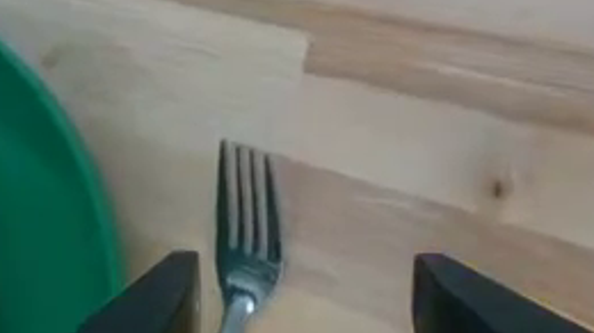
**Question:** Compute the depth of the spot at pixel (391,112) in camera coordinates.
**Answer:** roughly 0.251 m

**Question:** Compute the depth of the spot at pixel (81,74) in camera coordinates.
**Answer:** roughly 0.294 m

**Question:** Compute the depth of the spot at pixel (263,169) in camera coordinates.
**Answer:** roughly 0.267 m

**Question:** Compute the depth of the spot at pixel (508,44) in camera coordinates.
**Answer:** roughly 0.237 m

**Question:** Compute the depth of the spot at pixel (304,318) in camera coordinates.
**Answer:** roughly 0.264 m

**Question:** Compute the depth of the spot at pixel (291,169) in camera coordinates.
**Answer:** roughly 0.264 m

